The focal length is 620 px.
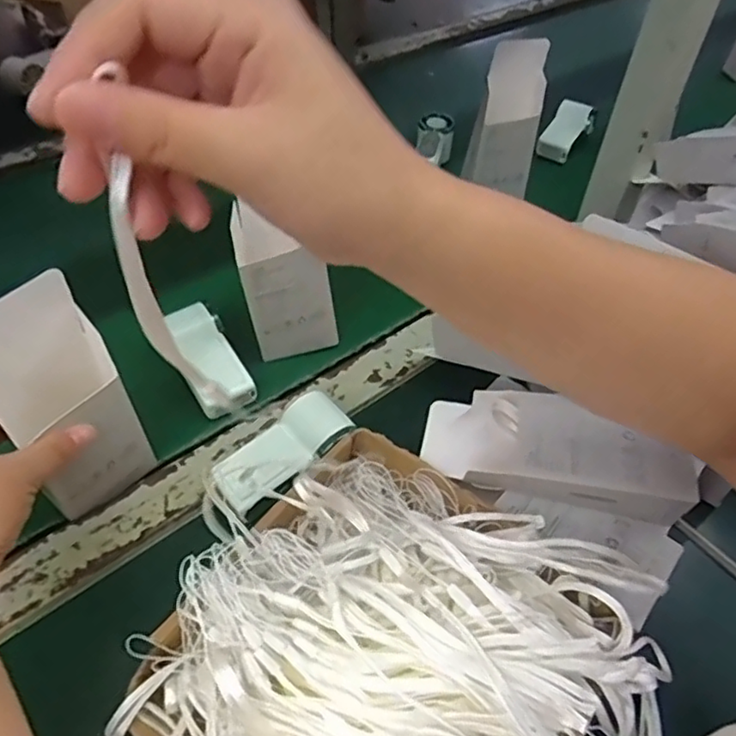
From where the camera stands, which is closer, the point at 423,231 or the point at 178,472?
the point at 423,231

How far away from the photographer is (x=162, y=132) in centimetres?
17.1

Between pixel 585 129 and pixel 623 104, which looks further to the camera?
pixel 585 129

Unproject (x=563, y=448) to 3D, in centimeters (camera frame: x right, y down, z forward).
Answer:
(11.2, 4.6, 34.8)

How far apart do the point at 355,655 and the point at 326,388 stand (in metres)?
0.23

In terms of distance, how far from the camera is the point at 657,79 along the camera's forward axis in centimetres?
48.6

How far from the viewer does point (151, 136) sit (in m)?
0.17

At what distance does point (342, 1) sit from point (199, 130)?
2.331 feet

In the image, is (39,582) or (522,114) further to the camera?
(522,114)

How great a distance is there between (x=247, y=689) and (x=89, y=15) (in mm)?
257

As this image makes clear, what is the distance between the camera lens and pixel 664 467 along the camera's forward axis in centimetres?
33.4

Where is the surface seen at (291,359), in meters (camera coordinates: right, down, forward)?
(-0.061, -0.007, 0.505)

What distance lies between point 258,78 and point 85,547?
0.32m

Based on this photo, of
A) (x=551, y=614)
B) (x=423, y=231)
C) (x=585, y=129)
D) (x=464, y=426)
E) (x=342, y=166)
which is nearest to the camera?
(x=342, y=166)

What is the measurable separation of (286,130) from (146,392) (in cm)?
31.8

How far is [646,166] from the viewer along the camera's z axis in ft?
1.73

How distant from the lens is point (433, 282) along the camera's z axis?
22.8 cm

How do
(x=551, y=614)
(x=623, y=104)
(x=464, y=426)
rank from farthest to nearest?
(x=623, y=104), (x=464, y=426), (x=551, y=614)

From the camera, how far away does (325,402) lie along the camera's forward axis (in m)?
0.43

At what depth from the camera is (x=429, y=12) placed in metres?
1.41

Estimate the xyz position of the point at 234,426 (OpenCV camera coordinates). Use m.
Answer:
(-0.095, 0.042, 0.454)

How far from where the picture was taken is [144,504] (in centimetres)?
41.1

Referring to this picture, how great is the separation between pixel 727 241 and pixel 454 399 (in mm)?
207
